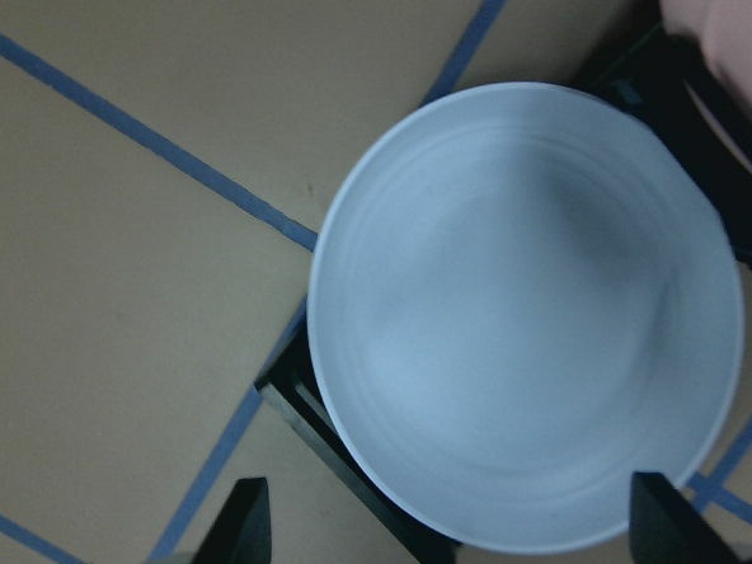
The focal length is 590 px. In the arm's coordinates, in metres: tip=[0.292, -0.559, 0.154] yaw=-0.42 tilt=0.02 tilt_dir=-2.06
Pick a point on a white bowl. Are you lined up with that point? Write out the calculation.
White bowl: at (527, 311)
Going straight down, the gripper lands at: (427, 360)
Gap right in the picture ≈ 0.051 m
Gap up in the picture ≈ 0.022 m
Picture right, in the arm's axes = (cos(yaw), sin(yaw)) = (cos(-0.42), sin(-0.42)) = (0.913, -0.408)
Picture up, in the arm's axes = (-sin(yaw), cos(yaw)) = (0.408, 0.913)
Move = gap right × picture right + gap up × picture up = 0.051 × (0.913, -0.408) + 0.022 × (0.408, 0.913) = (0.056, -0.001) m
Goal = tip + move = (0.292, -0.559) + (0.056, -0.001) = (0.348, -0.560) m
Distance to move = √(0.056² + (-0.001)²) = 0.056 m
Lined up (within 0.02 m)? 0.056 ≥ 0.02, so no
